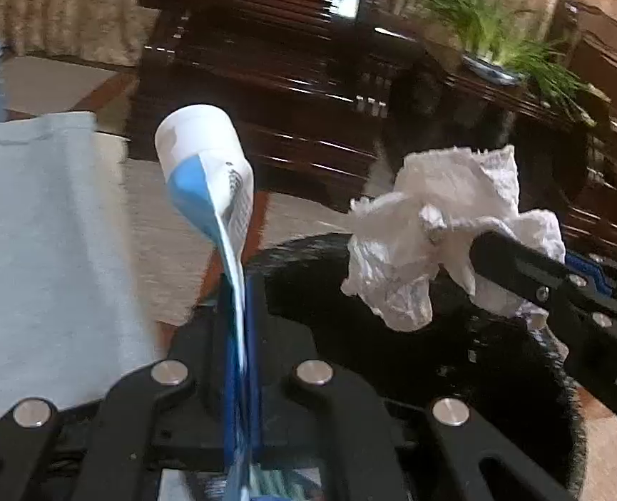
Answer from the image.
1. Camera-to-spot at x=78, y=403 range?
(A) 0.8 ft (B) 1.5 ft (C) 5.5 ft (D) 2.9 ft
A
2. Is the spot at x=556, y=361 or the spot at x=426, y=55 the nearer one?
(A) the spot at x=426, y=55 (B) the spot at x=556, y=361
B
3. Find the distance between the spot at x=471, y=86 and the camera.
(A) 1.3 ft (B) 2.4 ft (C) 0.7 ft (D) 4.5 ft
D
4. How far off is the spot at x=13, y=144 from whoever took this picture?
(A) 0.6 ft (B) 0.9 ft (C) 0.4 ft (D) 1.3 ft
D
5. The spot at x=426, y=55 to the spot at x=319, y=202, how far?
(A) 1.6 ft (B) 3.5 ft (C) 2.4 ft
C
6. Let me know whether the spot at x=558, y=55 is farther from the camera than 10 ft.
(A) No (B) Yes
A
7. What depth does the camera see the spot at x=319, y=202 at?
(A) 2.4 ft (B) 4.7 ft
B
